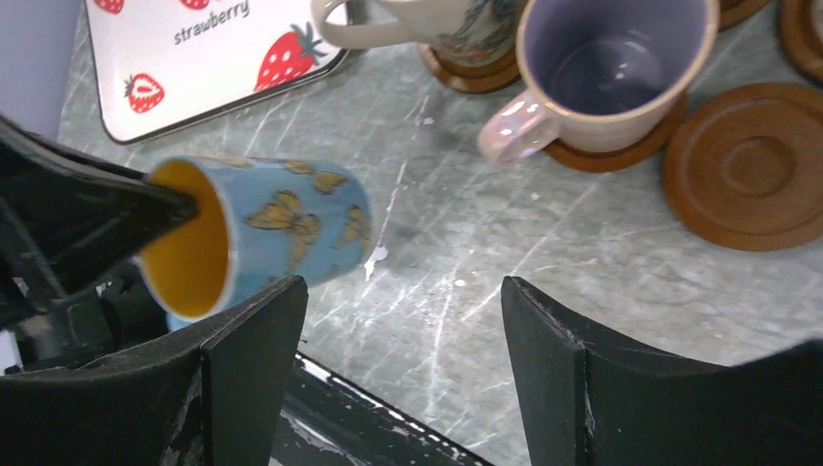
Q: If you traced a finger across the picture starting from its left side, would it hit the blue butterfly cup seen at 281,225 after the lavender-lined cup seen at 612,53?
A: no
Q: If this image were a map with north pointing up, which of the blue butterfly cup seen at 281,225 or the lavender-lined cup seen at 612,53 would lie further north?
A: the lavender-lined cup
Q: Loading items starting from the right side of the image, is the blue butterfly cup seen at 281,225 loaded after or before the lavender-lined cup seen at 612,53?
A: after
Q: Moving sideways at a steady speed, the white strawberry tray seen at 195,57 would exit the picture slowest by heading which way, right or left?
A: right
